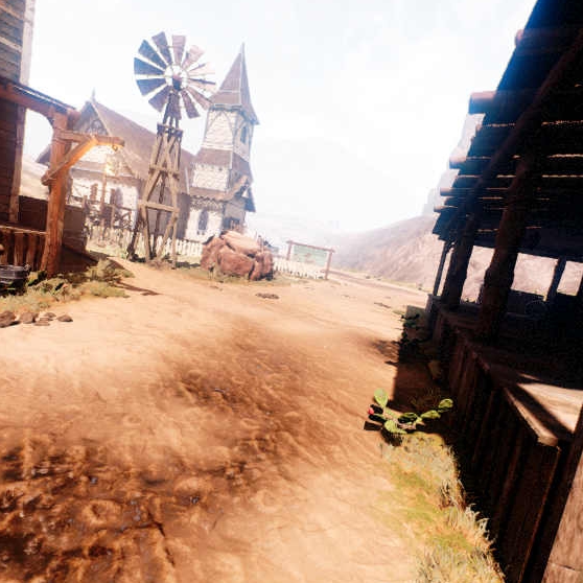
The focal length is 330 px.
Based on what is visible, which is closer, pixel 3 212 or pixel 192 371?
pixel 192 371

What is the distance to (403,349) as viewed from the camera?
24.0ft

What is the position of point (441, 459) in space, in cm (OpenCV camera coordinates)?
(142, 159, 308)

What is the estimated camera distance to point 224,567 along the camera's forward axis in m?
1.73

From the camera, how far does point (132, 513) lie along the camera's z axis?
6.54ft

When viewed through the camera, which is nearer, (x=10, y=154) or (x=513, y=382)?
(x=513, y=382)

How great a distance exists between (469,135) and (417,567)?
90824mm

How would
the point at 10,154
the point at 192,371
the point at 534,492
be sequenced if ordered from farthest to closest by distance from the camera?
the point at 10,154, the point at 192,371, the point at 534,492

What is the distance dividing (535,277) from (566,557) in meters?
45.4

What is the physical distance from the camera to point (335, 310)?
11166mm

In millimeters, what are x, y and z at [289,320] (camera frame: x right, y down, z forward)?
(-20, 710, 8229)

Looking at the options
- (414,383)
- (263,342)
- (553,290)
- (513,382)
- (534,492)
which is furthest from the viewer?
(553,290)

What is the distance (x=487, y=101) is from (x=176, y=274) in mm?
11358

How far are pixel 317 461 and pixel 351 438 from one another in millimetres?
578

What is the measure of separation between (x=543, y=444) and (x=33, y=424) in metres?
3.44

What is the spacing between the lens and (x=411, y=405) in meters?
4.24

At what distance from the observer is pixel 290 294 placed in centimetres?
1334

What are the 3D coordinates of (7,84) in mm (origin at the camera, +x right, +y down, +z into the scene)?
(-5235, -3839, 6510)

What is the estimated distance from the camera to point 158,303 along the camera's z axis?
24.2 feet

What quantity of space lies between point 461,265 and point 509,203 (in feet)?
13.3

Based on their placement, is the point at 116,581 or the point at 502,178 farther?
the point at 502,178

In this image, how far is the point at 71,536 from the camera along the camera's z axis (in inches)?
70.8

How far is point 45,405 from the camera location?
9.58 feet
